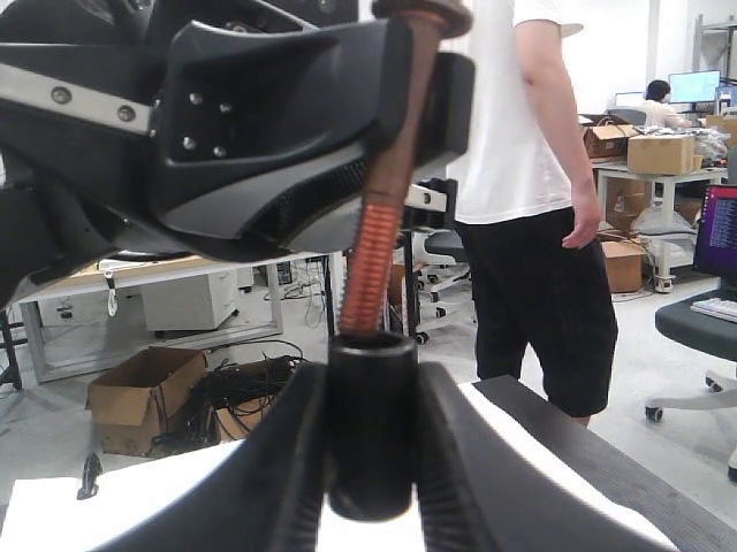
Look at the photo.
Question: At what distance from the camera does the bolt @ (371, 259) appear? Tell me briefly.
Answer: 0.103 metres.

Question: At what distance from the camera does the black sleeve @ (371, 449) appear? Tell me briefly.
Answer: 0.104 metres.

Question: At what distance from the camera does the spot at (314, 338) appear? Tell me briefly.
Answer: 2.748 metres.

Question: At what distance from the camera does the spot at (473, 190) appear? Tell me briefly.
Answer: 1.164 metres.

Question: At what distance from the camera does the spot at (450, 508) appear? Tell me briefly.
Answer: 0.080 metres.

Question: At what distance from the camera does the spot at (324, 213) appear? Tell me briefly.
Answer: 0.138 metres.

